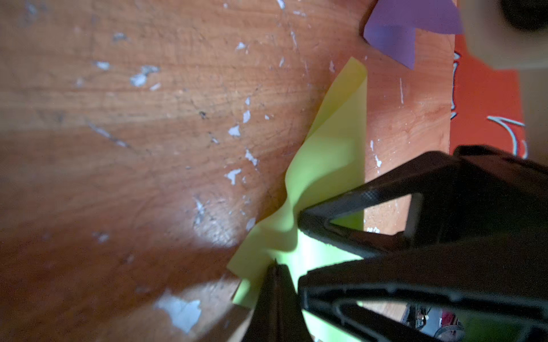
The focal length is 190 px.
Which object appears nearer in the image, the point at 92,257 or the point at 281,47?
the point at 92,257

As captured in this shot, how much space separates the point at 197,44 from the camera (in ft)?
0.22

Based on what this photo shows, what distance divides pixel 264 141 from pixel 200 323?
0.07 metres

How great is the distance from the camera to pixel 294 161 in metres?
0.10

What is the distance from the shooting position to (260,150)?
0.09 m

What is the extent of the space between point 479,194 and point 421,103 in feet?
0.82

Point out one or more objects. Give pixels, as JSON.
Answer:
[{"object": "rippled paper", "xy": [326, 154]}]

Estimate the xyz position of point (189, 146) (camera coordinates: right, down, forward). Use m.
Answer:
(-0.030, -0.007, 0.067)

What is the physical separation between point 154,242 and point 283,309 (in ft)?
0.16

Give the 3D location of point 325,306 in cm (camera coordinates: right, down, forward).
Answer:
(2.1, 5.5, 8.0)

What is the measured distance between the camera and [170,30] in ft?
0.20

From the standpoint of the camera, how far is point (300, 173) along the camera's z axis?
10.3cm

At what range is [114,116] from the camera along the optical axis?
0.05 metres

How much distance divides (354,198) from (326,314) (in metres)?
0.05

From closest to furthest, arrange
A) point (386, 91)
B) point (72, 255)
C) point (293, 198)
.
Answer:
1. point (72, 255)
2. point (293, 198)
3. point (386, 91)

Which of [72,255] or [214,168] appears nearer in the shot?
[72,255]

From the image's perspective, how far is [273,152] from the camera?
9.3 centimetres

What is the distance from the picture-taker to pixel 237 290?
84 mm
